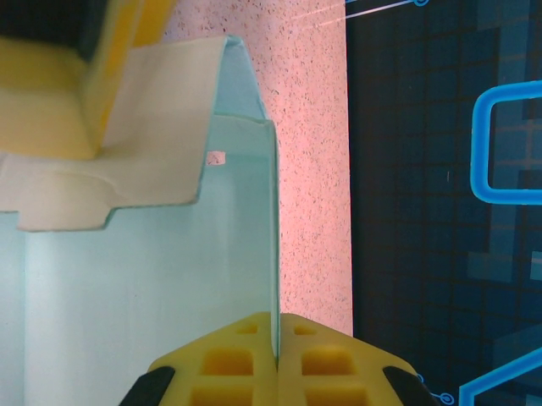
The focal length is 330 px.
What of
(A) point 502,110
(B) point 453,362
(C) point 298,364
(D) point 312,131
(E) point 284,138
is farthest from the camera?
(B) point 453,362

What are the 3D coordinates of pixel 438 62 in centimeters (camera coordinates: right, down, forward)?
(19.8, -17.2, 39.2)

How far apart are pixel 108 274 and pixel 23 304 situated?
31 millimetres

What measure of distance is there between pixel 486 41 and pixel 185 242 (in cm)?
41.1

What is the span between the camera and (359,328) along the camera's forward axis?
509mm

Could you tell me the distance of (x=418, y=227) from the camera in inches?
17.25

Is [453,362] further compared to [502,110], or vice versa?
[453,362]

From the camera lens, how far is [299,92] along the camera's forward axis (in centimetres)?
31.6

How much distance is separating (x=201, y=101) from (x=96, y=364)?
0.413 ft

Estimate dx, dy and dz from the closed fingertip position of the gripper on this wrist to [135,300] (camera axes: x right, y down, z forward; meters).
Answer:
(-0.057, 0.004, 0.040)

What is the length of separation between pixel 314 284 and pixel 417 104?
0.257m

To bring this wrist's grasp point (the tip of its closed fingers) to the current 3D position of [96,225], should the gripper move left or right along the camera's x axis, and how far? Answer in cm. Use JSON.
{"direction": "left", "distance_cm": 3.3}

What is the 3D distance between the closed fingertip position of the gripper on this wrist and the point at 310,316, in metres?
0.280

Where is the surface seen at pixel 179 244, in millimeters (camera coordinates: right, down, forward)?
(-36, 15, 128)

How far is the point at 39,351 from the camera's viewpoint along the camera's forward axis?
0.420 feet

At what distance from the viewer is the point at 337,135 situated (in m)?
0.404

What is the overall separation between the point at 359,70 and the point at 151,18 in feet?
1.345

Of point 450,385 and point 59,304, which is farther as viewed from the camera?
point 450,385

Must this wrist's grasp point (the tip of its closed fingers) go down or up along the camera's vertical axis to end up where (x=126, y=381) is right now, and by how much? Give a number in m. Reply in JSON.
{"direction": "down", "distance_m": 0.039}

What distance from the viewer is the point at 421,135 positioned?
1.366ft

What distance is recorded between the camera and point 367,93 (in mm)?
442

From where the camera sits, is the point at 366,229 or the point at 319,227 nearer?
the point at 319,227

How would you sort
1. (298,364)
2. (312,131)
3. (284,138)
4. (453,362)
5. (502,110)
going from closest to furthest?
(298,364)
(284,138)
(312,131)
(502,110)
(453,362)

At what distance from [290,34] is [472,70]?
0.748 ft

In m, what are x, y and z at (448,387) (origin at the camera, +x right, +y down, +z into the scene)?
(0.244, 0.251, 0.454)

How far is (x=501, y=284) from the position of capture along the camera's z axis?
0.400 metres

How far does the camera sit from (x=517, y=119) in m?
0.364
